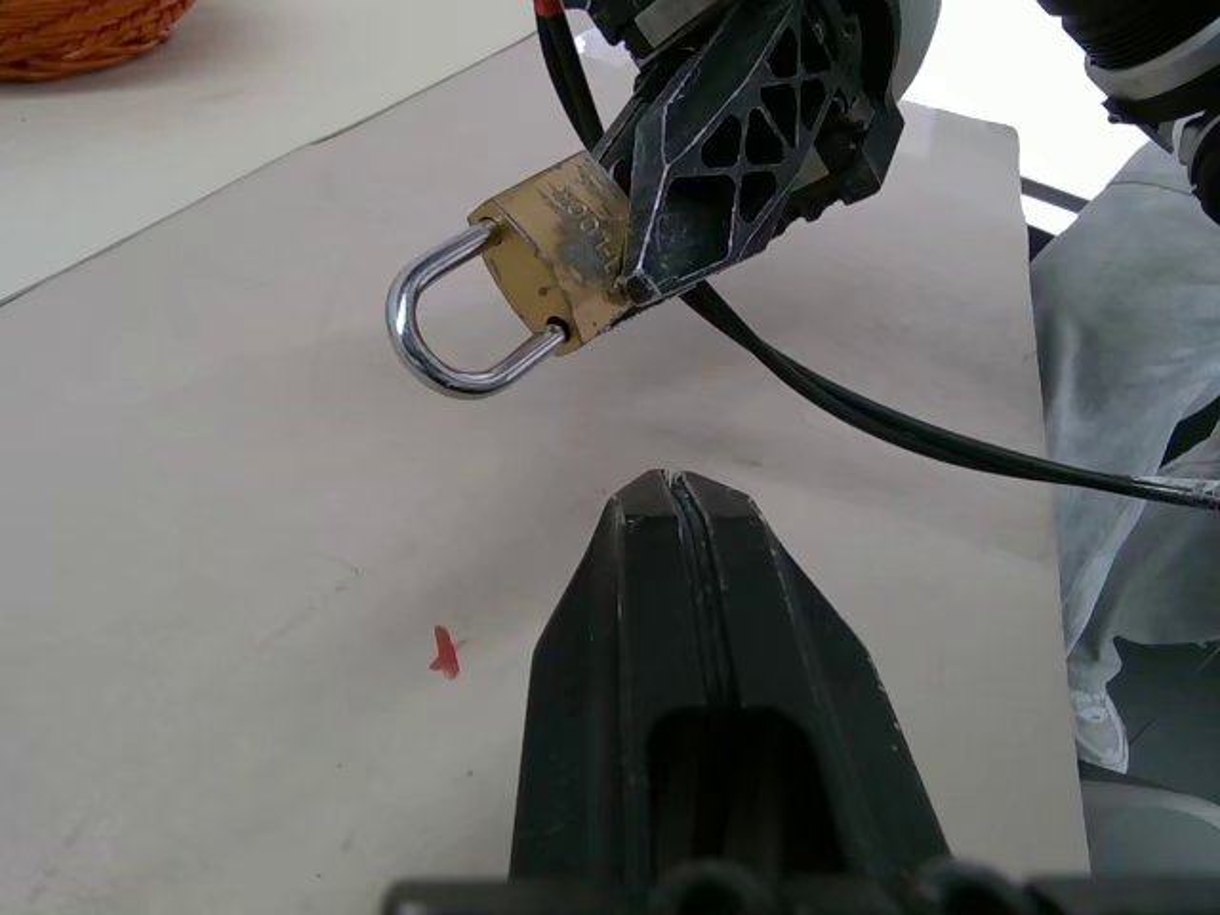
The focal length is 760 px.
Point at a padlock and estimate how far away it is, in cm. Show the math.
Pixel: (548, 237)
Opposite edges: (397, 348), (627, 223)
Apparent span = √((627 − 397)² + (348 − 223)²) = 262 px
Real span ≈ 3.7 cm
Depth = focal length × real span ÷ apparent span = 760 × 3.7 ÷ 262 = 10.7 cm
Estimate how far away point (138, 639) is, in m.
0.18
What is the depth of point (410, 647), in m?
0.19
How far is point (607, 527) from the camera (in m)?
0.09
